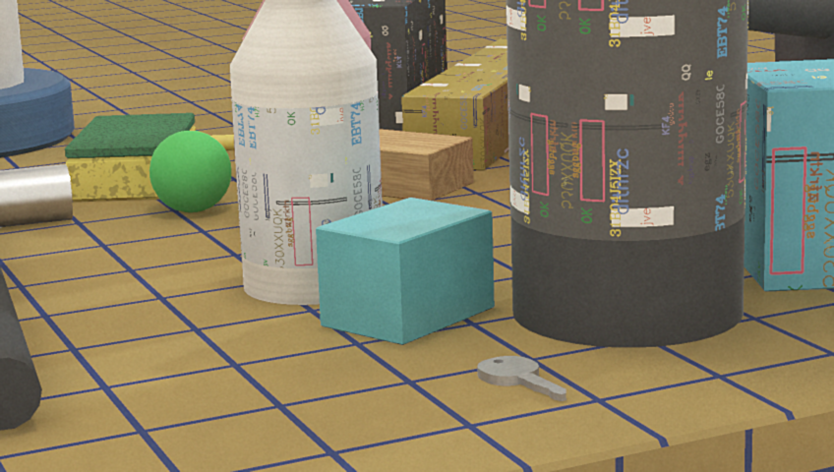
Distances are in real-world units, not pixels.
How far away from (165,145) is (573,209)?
0.910 feet

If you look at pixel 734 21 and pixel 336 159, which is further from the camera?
pixel 336 159

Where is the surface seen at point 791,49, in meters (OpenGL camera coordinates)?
(0.186, 0.093, -0.858)

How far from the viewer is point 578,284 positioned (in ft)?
2.038

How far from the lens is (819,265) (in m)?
0.679

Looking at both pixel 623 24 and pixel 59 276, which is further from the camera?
pixel 59 276

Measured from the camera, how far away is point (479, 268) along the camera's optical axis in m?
0.662

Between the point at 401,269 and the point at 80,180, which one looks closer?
the point at 401,269

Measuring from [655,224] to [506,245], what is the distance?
15.9cm

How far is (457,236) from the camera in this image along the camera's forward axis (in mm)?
649

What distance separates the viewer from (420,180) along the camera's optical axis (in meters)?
0.845

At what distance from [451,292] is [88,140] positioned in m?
0.299

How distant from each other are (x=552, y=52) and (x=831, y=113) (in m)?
0.128

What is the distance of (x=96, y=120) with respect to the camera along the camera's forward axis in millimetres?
929

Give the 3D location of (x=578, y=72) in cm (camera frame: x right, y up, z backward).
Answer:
(5.6, 5.7, -60.1)

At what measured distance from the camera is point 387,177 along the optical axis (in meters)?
0.855

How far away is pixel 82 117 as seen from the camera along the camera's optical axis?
3.591 feet
